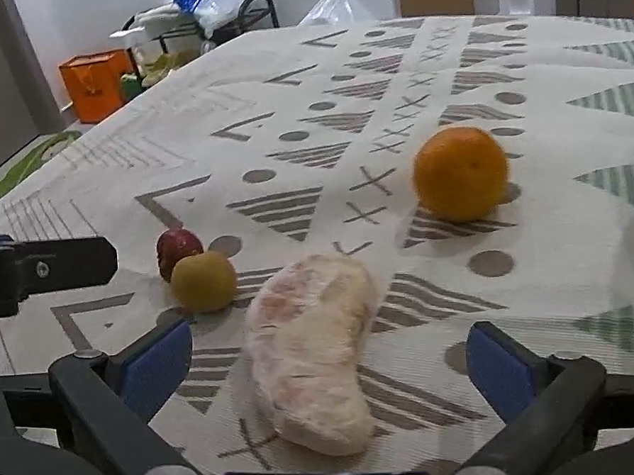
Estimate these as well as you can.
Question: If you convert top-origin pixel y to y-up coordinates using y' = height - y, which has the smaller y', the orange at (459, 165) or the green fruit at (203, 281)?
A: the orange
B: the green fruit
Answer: B: the green fruit

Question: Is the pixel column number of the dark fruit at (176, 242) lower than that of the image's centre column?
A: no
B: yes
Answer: B: yes

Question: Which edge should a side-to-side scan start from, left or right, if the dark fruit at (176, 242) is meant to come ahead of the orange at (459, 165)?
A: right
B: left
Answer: B: left

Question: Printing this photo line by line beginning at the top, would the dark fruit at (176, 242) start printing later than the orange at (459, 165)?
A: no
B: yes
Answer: B: yes

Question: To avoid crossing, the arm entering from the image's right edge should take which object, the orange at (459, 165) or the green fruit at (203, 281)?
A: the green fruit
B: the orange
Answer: B: the orange

